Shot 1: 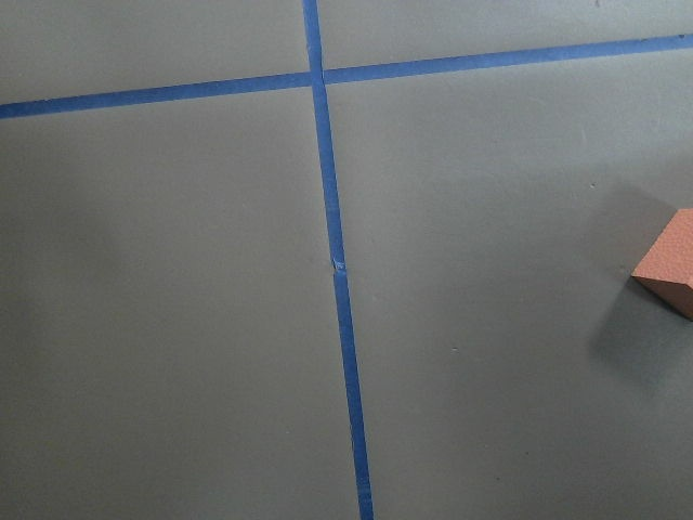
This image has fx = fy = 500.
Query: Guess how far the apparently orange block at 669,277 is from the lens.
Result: 32.8 centimeters
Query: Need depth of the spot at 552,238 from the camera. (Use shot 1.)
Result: 36.6 centimeters
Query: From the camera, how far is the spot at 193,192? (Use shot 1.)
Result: 35.6 centimeters
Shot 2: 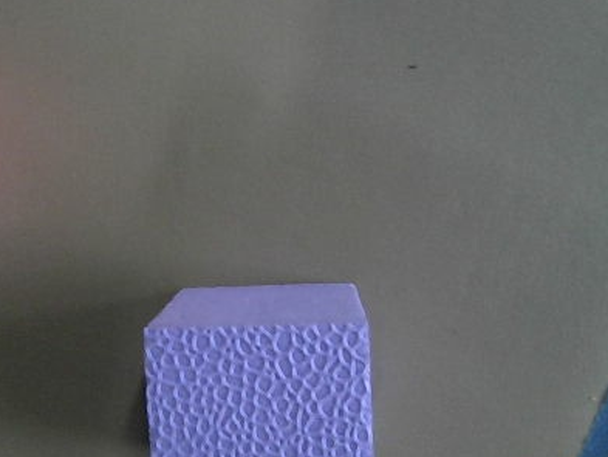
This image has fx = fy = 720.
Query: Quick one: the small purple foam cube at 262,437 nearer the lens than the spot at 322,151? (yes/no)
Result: yes
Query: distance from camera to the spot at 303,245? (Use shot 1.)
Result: 36.0 centimeters
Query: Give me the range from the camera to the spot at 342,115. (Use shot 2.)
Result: 24.8 centimeters
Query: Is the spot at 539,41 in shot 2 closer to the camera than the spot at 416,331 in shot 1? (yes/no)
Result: yes
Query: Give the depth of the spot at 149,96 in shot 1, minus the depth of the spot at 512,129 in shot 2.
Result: 10.3 centimeters
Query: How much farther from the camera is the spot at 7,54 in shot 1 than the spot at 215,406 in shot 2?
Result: 15.0 centimeters
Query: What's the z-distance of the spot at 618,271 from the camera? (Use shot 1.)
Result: 36.9 centimeters
